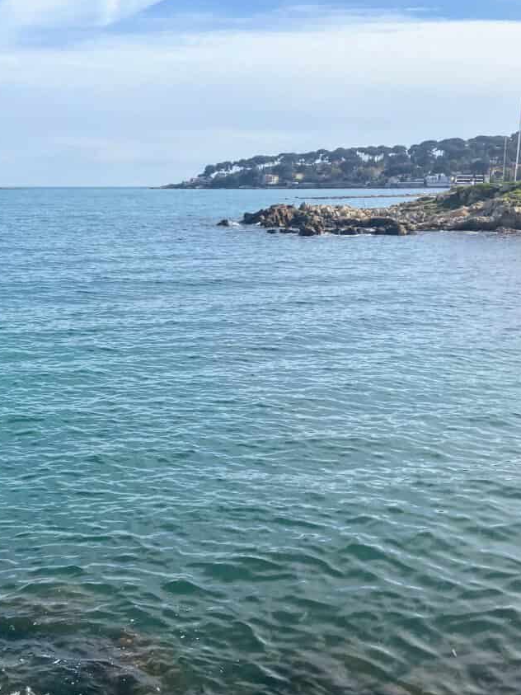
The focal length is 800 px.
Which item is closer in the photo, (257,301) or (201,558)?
(201,558)

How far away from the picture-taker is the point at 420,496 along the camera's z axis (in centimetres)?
2547

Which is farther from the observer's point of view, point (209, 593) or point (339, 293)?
point (339, 293)

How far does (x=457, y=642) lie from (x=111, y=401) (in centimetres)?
2133

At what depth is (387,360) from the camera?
149 feet

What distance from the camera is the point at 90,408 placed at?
113 feet

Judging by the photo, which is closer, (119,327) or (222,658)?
(222,658)

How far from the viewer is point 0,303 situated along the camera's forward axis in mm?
62212

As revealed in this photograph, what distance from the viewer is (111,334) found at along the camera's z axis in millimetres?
51907

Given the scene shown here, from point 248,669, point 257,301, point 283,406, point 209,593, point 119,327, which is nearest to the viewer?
point 248,669

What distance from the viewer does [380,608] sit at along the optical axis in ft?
62.3

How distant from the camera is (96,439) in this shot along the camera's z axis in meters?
30.5

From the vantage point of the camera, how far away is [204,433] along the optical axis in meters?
31.6

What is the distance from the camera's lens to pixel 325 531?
2291 centimetres

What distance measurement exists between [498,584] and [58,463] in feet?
49.9

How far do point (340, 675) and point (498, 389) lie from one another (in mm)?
24716

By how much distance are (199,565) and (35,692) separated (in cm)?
637

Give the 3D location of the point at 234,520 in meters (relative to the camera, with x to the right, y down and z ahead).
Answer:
(-0.78, 5.14, 23.54)

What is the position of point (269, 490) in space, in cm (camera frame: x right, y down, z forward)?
(28, 465, 2583)

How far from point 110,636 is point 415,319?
147ft

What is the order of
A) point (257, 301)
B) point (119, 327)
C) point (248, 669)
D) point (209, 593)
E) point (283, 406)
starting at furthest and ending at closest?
point (257, 301) → point (119, 327) → point (283, 406) → point (209, 593) → point (248, 669)

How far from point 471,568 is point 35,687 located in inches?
451

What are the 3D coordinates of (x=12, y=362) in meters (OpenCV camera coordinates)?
(-13.45, 0.80, 42.60)
